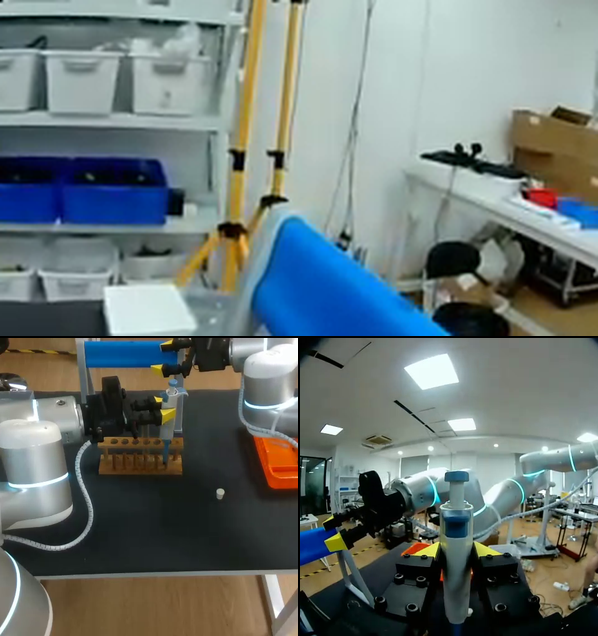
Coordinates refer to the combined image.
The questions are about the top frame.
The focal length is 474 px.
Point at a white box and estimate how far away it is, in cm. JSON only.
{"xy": [151, 330], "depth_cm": 54.0}
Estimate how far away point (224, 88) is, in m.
2.149
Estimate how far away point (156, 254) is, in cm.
224.8
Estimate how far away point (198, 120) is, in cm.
178.1
